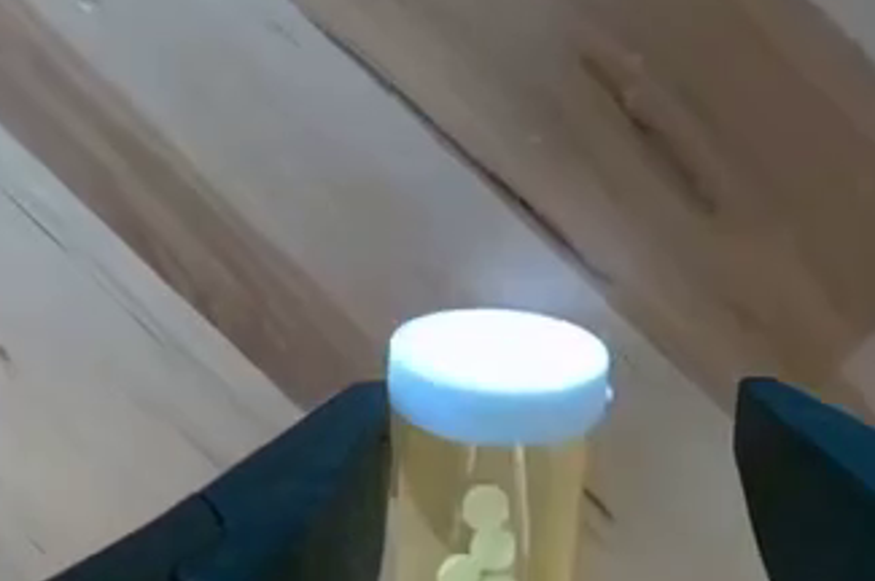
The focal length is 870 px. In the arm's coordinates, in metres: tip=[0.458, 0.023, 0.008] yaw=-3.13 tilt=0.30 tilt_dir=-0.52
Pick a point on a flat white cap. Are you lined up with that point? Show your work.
Flat white cap: at (499, 372)
Spot straight below the gripper: (577, 413)
Offset right in the image ≈ -0.008 m
Offset up in the image ≈ 0.006 m
Image right, in the arm's axes = (cos(yaw), sin(yaw)) = (cos(-3.13), sin(-3.13)) = (-1.000, -0.012)
Image up, in the arm's axes = (-sin(yaw), cos(yaw)) = (0.012, -1.000)
Move = offset right * image right + offset up * image up = -0.008 * (-1.000, -0.012) + 0.006 * (0.012, -1.000) = (0.008, -0.006) m
New position = tip + move = (0.458, 0.023) + (0.008, -0.006) = (0.466, 0.017) m
Distance to move = sqrt(0.008^2 + (-0.006)^2) = 0.010 m
Lined up (within 0.02 m)? 0.010 < 0.02, so yes
